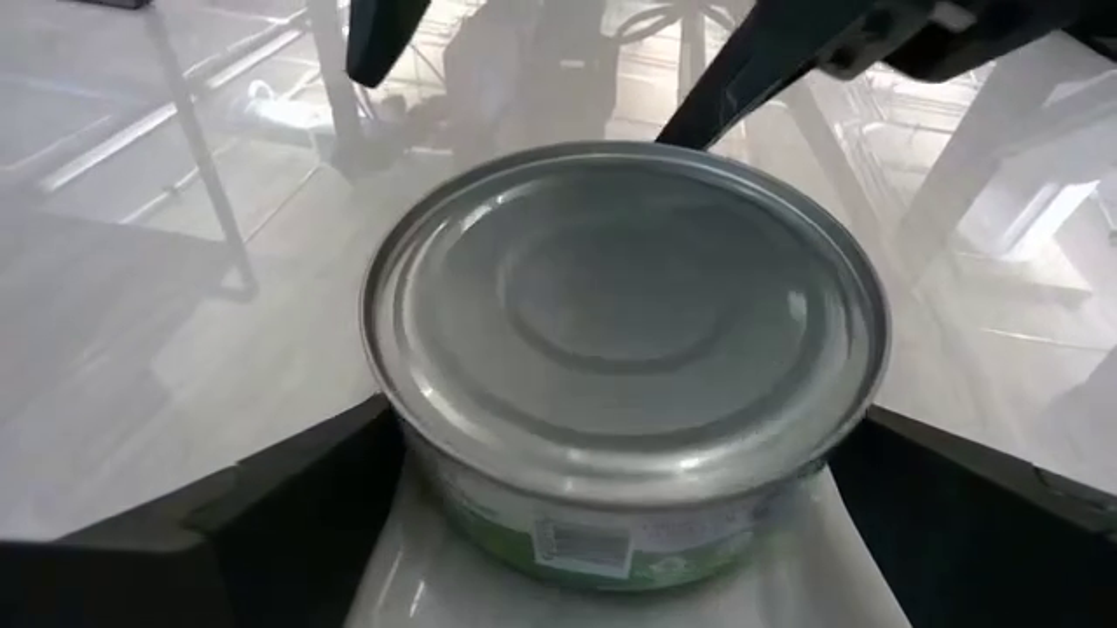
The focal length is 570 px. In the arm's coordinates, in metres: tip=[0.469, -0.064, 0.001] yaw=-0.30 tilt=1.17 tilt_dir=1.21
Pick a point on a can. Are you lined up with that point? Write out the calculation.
Can: pixel (625, 334)
Where the gripper would land if lowered straight down: (616, 418)
Gap right in the image ≈ -0.004 m
Gap up in the image ≈ -0.004 m
Image right, in the arm's axes = (cos(yaw), sin(yaw)) = (cos(-0.30), sin(-0.30)) = (0.955, -0.296)
Image up, in the arm's axes = (-sin(yaw), cos(yaw)) = (0.296, 0.955)
Move = gap right × image right + gap up × image up = -0.004 × (0.955, -0.296) + (-0.004) × (0.296, 0.955) = (-0.005, -0.003) m
Goal = tip + move = (0.469, -0.064) + (-0.005, -0.003) = (0.464, -0.067) m
Distance to move = √((-0.005)² + (-0.003)²) = 0.006 m
Lined up (within 0.02 m)? 0.006 < 0.02, so yes
